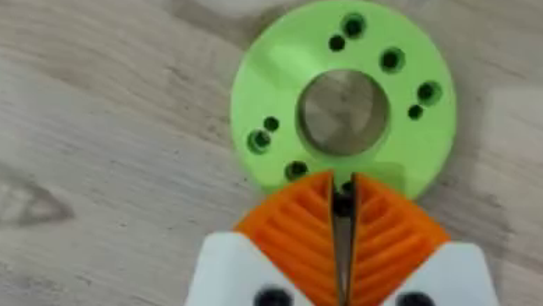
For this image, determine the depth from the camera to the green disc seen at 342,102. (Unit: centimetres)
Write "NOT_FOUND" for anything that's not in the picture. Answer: The green disc seen at 342,102 lies at roughly 21.5cm from the camera.
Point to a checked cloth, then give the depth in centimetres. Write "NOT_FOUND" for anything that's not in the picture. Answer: NOT_FOUND
